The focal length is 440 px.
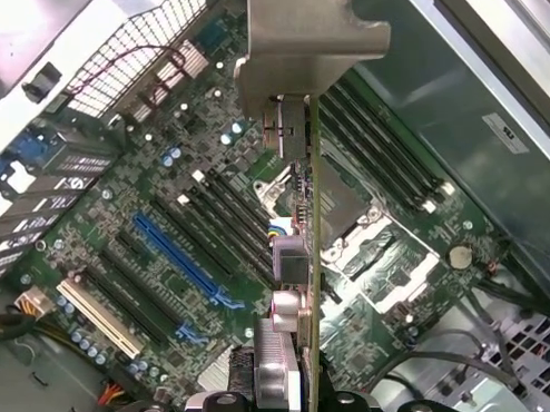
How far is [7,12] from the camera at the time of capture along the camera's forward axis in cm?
35.5

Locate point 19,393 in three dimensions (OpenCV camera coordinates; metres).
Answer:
(-0.172, 0.126, 0.278)

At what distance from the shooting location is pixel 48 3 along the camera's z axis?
357mm

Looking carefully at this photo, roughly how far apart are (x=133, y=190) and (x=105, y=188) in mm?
23

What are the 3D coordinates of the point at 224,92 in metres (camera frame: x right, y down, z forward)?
(-0.041, -0.090, 0.354)

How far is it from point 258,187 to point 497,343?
0.826 ft

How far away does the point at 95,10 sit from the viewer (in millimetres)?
202

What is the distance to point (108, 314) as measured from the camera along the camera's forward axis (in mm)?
354

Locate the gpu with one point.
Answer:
(312, 294)

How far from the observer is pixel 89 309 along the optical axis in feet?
1.13

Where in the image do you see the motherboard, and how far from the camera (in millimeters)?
(125, 217), 355 millimeters

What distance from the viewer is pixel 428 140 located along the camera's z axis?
354 millimetres

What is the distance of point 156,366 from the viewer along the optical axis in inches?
14.23

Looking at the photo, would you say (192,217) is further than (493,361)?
No

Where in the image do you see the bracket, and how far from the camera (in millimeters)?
(312, 27), 85 millimeters

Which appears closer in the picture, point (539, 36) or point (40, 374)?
point (40, 374)

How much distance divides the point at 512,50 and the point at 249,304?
0.31 meters

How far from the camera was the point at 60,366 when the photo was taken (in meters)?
0.33

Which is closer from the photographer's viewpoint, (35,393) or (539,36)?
(35,393)

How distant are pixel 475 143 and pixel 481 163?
0.02 m
